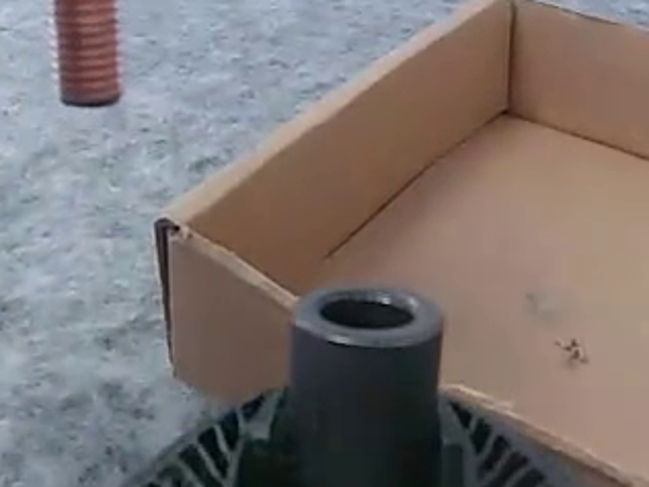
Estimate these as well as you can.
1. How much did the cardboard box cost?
The photo doesn't show what the box cost, so I can't tell.
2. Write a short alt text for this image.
Open cardboard box on a mottled grey surface, with a dark hollow cylinder in front
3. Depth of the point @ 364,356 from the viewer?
The depth is 10.2 cm.
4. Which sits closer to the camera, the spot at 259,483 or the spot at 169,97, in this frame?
The spot at 259,483 sits closer.
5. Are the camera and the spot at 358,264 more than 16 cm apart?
Yes.
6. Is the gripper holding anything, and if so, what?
Unclear; no grip on any object is plainly visible
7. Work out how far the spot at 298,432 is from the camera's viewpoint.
About 11.0 cm.
